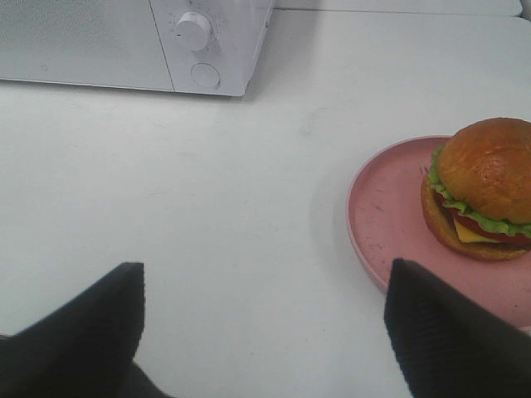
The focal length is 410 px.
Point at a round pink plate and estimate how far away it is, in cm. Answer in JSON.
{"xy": [386, 208], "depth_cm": 41.2}
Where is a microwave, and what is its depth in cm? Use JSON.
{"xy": [125, 42], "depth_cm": 49.3}
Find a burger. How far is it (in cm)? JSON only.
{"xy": [485, 186], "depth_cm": 31.2}
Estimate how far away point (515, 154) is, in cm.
30.3
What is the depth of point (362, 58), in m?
0.595
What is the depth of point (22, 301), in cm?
38.2
